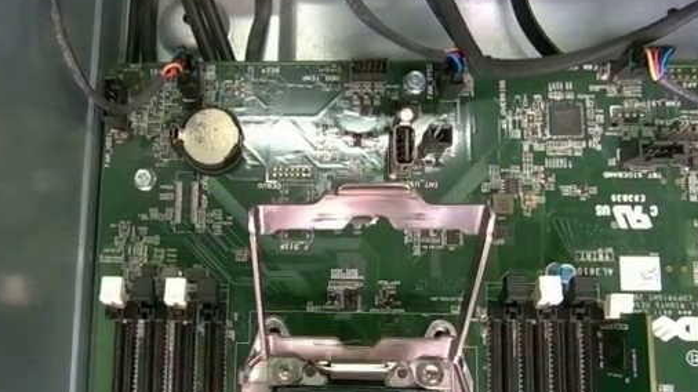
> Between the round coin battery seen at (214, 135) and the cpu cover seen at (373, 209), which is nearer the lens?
Should be the cpu cover.
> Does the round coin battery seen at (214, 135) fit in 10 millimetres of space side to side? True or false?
False.
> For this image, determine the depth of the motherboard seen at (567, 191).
Maybe 18.5 centimetres.
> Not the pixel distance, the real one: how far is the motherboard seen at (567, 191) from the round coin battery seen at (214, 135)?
Close to 12.2 centimetres.
